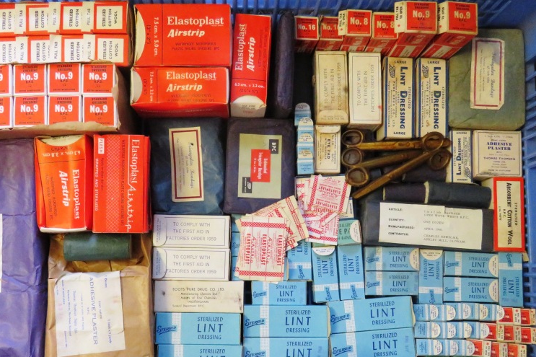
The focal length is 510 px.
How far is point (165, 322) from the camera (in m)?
0.468
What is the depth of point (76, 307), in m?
0.447
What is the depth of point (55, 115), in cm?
42.5
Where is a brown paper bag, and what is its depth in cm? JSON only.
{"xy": [133, 321], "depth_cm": 44.5}
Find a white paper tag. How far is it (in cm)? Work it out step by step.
Pixel: (431, 226)
Edges: (380, 221), (482, 230)
Span in the image = √((482 − 380)² + (230 − 221)²) = 102 px
True span ≈ 9.8 cm
Distance from the camera = focal length × true span / span in the image = 510 × 9.8 / 102 = 49.0 cm
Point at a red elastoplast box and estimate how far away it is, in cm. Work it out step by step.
Pixel: (250, 65)
Edges: (247, 117), (253, 14)
Span in the image = √((253 − 247)² + (117 − 14)²) = 103 px
True span ≈ 9.1 cm
Distance from the camera = focal length × true span / span in the image = 510 × 9.1 / 103 = 45.1 cm
